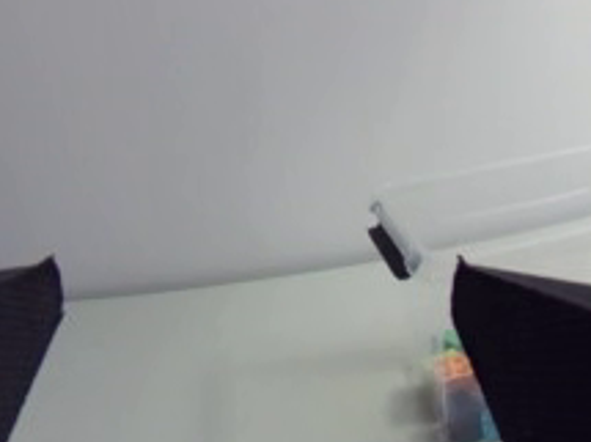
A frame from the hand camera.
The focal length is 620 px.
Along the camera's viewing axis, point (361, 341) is 0.64 metres out.
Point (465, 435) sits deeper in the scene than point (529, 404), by 0.36 metres.
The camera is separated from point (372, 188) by 0.82 metres.
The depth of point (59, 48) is 0.71 metres.
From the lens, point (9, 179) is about 0.75 metres away.
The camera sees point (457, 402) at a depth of 0.44 metres.
